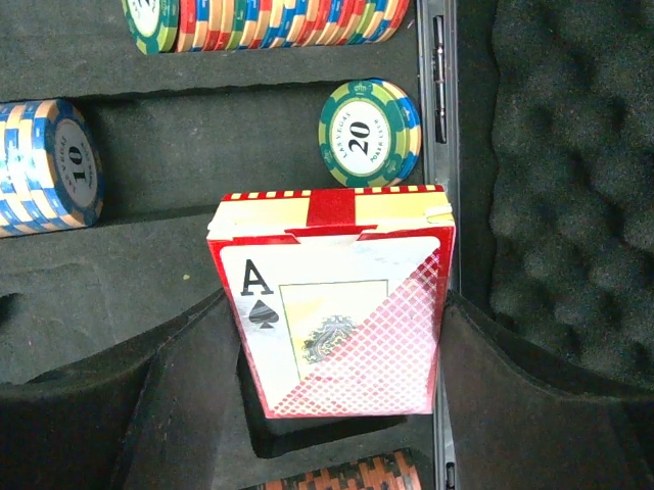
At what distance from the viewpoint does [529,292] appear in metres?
0.167

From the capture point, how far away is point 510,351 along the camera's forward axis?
0.293 feet

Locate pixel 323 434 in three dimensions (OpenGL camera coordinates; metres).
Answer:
(-0.001, -0.081, -0.189)

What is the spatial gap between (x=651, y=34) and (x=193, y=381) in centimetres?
15.5

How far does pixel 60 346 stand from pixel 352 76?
5.94 inches

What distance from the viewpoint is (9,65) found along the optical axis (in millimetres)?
135

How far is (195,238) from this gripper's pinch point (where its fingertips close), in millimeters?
54

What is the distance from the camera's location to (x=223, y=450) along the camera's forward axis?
0.581 ft

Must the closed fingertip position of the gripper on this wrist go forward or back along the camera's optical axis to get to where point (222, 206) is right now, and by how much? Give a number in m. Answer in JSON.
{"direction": "back", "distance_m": 0.021}

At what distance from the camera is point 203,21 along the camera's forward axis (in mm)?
132

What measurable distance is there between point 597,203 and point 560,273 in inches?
1.13

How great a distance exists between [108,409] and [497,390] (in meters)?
0.068

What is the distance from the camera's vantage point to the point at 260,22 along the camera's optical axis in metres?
0.135

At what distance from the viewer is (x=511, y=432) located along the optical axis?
2.94 inches

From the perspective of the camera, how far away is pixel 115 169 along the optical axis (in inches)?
6.55

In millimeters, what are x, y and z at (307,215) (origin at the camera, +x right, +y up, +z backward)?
(-5, 8, -119)

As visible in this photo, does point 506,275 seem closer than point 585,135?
No

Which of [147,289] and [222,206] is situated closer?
[222,206]

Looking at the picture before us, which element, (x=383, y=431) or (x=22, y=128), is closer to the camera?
(x=22, y=128)

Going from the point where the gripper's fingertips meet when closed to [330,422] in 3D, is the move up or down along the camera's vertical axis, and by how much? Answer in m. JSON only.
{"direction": "down", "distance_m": 0.059}

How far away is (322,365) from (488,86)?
0.114 m

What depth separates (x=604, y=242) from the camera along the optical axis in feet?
0.466

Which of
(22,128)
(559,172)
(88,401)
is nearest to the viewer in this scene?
(88,401)

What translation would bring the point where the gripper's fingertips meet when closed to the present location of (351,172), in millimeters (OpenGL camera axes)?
(5, 46, -19)

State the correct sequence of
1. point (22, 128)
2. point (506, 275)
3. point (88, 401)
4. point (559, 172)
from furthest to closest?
point (506, 275)
point (559, 172)
point (22, 128)
point (88, 401)

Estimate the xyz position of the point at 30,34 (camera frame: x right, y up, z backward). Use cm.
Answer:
(-9.9, 7.0, -15.3)

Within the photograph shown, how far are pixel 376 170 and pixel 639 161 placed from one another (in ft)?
0.276
